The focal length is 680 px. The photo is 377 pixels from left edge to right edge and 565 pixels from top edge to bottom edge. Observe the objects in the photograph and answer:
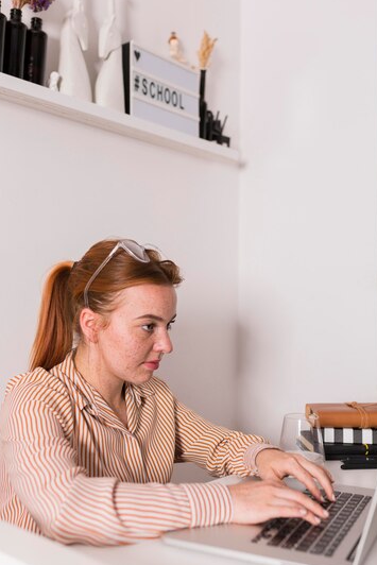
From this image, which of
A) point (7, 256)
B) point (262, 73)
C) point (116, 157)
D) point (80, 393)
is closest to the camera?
point (80, 393)

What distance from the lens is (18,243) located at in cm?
182

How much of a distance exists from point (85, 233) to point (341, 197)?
94cm

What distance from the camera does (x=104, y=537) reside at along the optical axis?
90cm

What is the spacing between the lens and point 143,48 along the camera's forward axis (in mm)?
2189

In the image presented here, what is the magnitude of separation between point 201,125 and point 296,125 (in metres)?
0.37

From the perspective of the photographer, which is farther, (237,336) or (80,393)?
(237,336)

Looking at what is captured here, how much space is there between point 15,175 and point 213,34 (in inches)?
44.8

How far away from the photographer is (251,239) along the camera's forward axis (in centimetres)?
263

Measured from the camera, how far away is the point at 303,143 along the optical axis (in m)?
2.50

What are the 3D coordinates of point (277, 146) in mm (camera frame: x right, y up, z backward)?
(336, 514, -2561)

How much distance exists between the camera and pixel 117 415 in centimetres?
144

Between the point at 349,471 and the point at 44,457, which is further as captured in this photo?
the point at 349,471

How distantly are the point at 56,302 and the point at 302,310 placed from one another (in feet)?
3.92

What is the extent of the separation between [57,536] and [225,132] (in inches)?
76.4

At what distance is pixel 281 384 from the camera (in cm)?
253

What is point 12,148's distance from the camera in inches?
70.9

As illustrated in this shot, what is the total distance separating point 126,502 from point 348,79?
1886mm

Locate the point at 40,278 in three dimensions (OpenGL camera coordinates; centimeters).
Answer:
(-41, 1, -188)

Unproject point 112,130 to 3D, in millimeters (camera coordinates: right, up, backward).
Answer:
(-234, 467, -2081)

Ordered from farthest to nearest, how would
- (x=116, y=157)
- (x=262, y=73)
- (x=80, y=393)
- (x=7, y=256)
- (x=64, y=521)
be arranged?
(x=262, y=73), (x=116, y=157), (x=7, y=256), (x=80, y=393), (x=64, y=521)

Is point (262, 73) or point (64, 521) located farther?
point (262, 73)

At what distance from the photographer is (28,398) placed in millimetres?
1187
